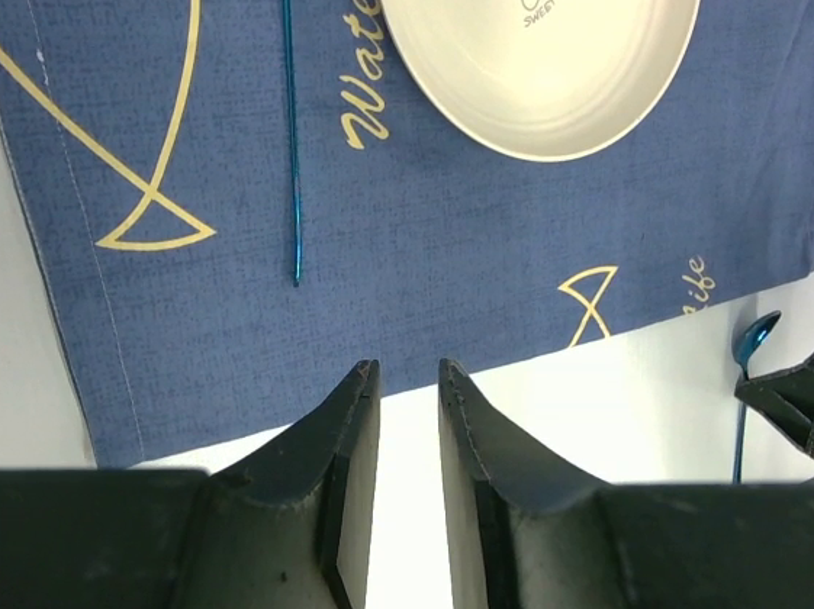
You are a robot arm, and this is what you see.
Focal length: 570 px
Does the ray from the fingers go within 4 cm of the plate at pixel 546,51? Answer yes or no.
no
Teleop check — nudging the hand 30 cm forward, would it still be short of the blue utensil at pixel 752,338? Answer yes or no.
no
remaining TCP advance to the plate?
around 22.3 cm
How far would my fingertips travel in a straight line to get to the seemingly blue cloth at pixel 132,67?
around 18.5 cm
